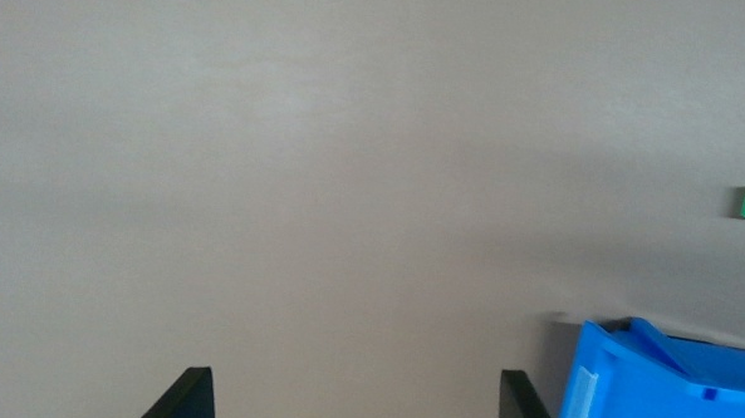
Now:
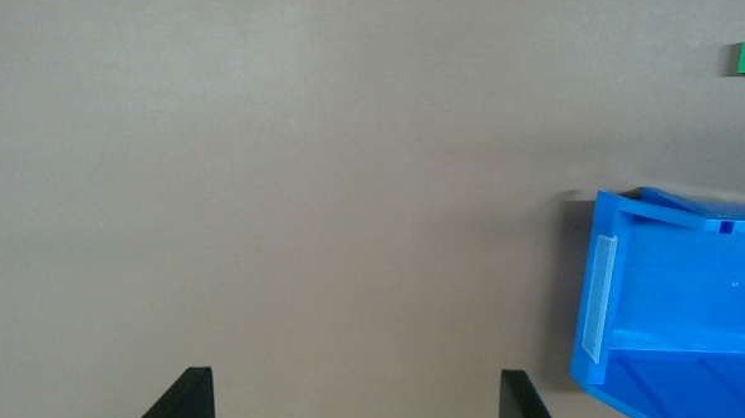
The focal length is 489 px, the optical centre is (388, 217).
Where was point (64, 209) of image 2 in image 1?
[45, 266]
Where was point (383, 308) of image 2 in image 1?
[353, 404]
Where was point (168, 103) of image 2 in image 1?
[160, 177]
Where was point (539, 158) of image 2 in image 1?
[528, 276]
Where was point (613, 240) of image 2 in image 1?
[594, 377]
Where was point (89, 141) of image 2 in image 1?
[78, 203]
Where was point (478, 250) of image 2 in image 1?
[455, 359]
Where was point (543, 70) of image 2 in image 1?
[540, 190]
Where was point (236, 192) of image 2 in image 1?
[217, 272]
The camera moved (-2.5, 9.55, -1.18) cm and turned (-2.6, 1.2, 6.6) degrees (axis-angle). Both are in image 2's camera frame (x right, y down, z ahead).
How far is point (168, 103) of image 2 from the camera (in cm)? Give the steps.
In image 1: (160, 177)
Lens distortion: small
Corrected for the turn = (160, 177) rotated by (2.6, -1.2, -6.6) degrees = (142, 182)
Parallax in y = 182 − 103 = 79 px
Pixels from centre = 182 − 217 = -35 px
Depth = (focal length × move down − pixels from centre × move ahead) ÷ parallax = (489 × 9.55 − (-35) × (-1.18)) ÷ 79 = (4669.95 − 41.3) ÷ 79 = 4628.65 ÷ 79 = 58.6 cm
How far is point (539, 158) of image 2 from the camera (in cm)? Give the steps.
In image 1: (528, 276)
Lens distortion: small
Corrected for the turn = (528, 276) rotated by (2.6, -1.2, -6.6) degrees = (521, 238)
Parallax in y = 238 − 158 = 80 px
Pixels from centre = 238 − 217 = 21 px
Depth = (focal length × move down − pixels from centre × move ahead) ÷ parallax = (489 × 9.55 − 21 × (-1.18)) ÷ 80 = (4669.95 − (-24.78)) ÷ 80 = 4694.73 ÷ 80 = 58.7 cm
